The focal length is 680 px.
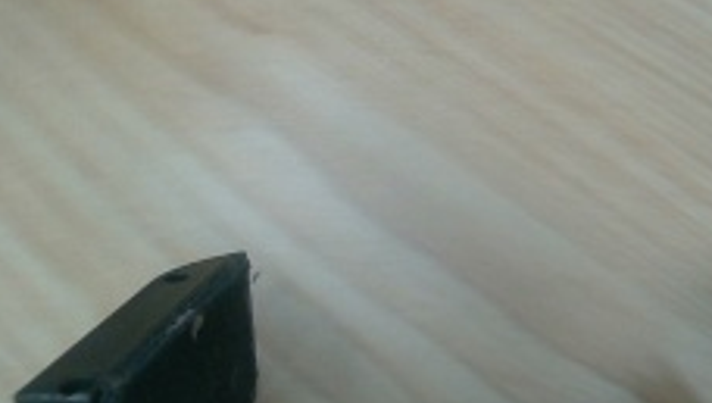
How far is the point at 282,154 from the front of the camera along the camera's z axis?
0.419 ft

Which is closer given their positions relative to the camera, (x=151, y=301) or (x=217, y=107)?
(x=151, y=301)

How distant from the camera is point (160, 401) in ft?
0.229

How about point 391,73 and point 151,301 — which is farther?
point 391,73

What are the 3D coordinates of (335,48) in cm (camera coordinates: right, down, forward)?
(-0.3, -3.0, 14.1)

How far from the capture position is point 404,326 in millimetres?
111

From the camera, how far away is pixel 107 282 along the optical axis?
11.5 centimetres

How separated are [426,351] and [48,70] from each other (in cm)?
8.7

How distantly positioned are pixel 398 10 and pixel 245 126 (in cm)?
4.2

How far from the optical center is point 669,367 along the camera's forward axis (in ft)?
0.350

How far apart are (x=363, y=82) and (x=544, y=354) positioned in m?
0.063

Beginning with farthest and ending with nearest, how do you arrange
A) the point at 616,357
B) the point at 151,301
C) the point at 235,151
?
the point at 235,151 > the point at 616,357 > the point at 151,301

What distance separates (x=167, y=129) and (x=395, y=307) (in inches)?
2.09

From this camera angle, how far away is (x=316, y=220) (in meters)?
0.121

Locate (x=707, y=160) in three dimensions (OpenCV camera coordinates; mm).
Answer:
(70, -8, 128)

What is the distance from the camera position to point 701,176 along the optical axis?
0.126m

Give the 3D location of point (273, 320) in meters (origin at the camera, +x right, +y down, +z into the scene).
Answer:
(-0.013, 0.019, 0.111)

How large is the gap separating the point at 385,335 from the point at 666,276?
0.052 m

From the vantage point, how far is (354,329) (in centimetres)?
11.0

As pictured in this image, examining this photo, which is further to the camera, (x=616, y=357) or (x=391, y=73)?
(x=391, y=73)

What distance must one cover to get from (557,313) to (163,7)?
9.7 cm

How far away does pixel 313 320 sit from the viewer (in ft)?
0.365

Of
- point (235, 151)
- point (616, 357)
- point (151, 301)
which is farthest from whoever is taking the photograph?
point (235, 151)
